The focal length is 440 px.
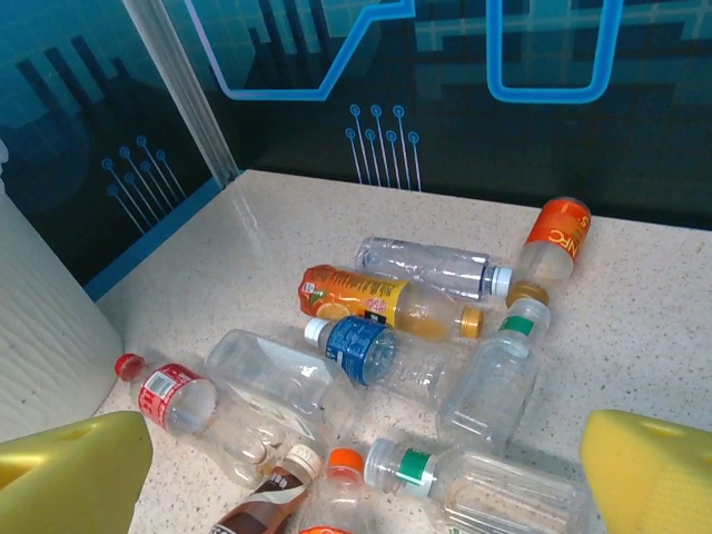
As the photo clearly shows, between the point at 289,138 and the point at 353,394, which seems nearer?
the point at 353,394

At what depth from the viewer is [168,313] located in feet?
1.981

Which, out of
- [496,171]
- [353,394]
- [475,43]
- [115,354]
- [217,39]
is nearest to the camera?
[353,394]

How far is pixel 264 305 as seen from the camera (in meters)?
0.573

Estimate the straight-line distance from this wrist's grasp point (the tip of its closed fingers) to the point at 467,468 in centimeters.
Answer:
30.6

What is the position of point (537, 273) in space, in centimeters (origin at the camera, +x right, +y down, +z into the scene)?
(18.9, 0.2, 45.6)

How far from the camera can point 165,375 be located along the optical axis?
0.440 m

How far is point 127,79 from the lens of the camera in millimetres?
708

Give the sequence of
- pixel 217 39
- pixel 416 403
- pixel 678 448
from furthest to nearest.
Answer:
pixel 217 39 → pixel 416 403 → pixel 678 448

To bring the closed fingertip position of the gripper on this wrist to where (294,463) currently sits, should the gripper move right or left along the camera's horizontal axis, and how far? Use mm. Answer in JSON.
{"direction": "left", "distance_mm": 56}

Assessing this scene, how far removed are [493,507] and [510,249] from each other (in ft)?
1.009

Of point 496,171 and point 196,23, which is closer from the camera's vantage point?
point 496,171

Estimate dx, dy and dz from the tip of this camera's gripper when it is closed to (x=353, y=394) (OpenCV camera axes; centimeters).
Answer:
(-0.5, 7.7, 30.4)

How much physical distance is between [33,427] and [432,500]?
1.364 ft

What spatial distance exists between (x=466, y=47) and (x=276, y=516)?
20.77 inches

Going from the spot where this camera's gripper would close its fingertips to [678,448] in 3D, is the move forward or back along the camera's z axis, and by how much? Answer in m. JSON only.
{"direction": "back", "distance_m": 0.022}

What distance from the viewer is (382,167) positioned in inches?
27.74

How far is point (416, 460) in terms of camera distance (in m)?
0.340

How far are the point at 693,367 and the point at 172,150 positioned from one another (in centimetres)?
83.1

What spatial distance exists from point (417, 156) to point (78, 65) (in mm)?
526

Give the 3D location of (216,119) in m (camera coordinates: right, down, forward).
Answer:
(-0.269, -0.290, 0.826)

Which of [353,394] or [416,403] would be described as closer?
[353,394]

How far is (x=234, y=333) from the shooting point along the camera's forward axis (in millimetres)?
429

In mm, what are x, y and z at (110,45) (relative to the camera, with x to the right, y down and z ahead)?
(-387, -355, 676)

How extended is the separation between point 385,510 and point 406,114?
0.494 m

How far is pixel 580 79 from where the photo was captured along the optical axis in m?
0.476

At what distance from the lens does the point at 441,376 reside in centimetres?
38.4
